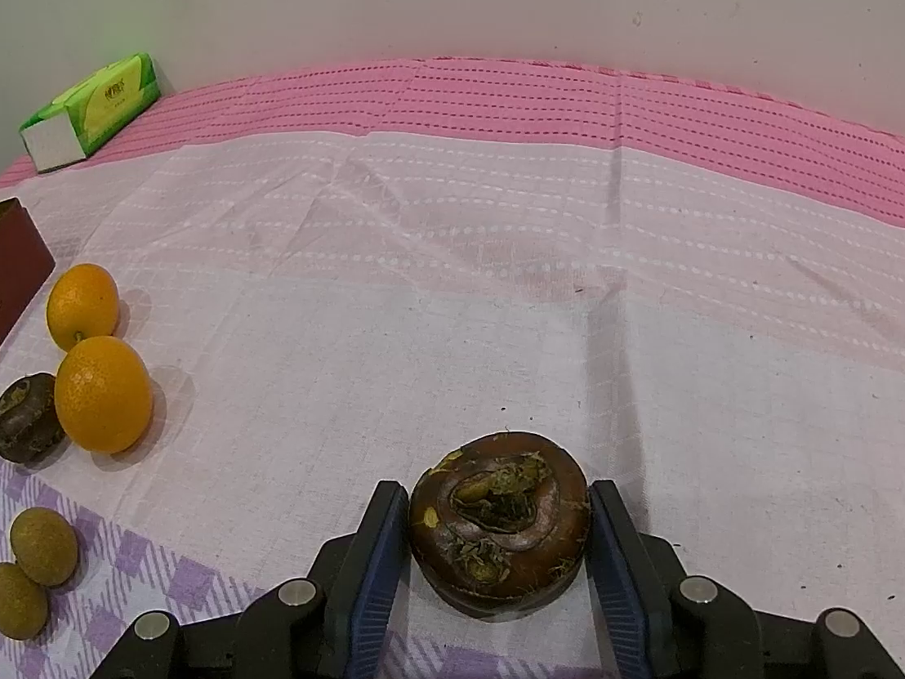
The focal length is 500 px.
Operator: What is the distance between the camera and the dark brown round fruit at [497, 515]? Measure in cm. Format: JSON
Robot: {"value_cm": 10.0}
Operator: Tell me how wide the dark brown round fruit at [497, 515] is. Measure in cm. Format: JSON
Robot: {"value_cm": 3.9}
